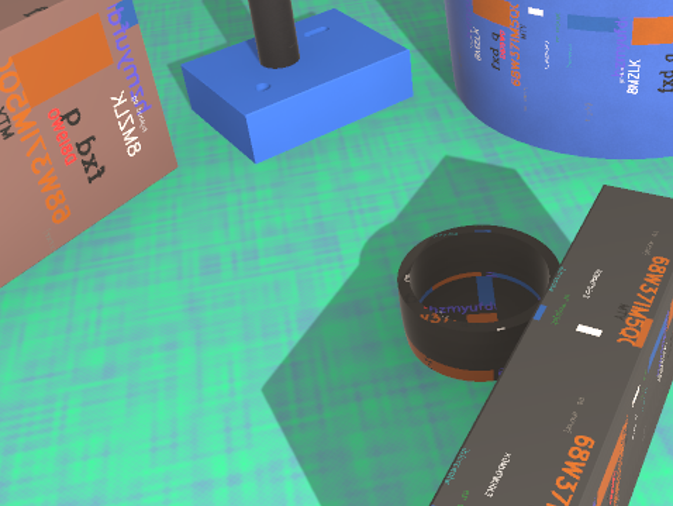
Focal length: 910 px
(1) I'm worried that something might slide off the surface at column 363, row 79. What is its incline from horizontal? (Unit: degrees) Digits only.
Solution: 90
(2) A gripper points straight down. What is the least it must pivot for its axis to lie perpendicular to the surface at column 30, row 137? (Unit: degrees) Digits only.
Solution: 90
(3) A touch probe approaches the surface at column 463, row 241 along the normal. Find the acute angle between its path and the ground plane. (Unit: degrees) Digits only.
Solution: 1
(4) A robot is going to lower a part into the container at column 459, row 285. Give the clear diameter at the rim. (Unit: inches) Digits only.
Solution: 1.8
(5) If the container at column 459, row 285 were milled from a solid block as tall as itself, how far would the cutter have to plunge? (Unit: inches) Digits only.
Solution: 0.8
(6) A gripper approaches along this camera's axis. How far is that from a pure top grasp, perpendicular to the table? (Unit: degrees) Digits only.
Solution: 52
